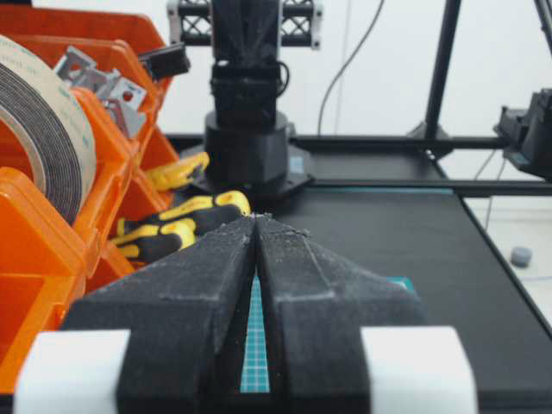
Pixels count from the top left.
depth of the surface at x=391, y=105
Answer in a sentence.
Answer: It's about 208.6 cm away.
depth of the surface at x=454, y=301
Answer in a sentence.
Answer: It's about 10.5 cm away.
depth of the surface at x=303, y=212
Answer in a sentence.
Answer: It's about 80.4 cm away.
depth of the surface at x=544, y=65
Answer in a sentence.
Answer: It's about 207.6 cm away.
